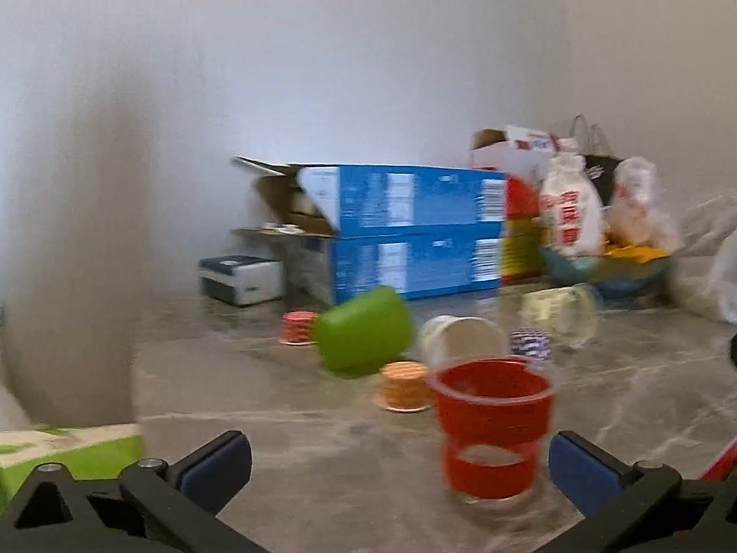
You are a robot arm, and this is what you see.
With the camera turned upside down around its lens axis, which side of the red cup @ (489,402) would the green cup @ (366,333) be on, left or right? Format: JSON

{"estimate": "right"}

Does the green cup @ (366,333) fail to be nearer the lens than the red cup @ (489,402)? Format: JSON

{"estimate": "yes"}

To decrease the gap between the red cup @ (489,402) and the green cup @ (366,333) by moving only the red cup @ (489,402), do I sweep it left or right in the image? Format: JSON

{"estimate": "left"}

